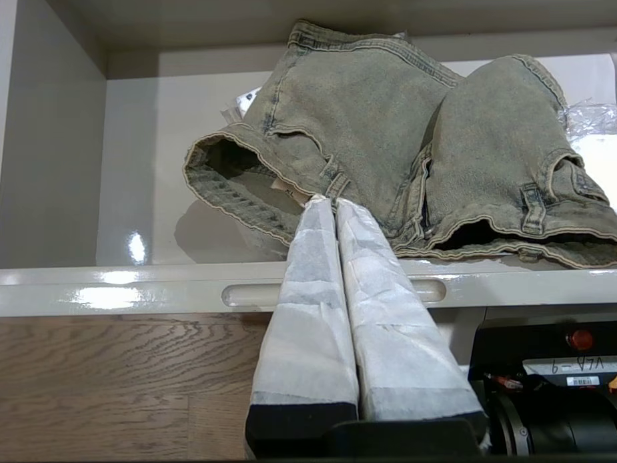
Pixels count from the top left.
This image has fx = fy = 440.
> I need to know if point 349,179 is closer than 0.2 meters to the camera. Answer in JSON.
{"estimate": false}
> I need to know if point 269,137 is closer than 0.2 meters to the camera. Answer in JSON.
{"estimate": false}
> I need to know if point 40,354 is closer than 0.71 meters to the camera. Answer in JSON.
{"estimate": true}
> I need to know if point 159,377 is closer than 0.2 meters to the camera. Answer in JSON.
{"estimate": false}
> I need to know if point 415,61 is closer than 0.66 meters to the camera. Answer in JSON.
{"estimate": true}
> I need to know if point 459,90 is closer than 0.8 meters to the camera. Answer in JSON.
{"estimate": true}
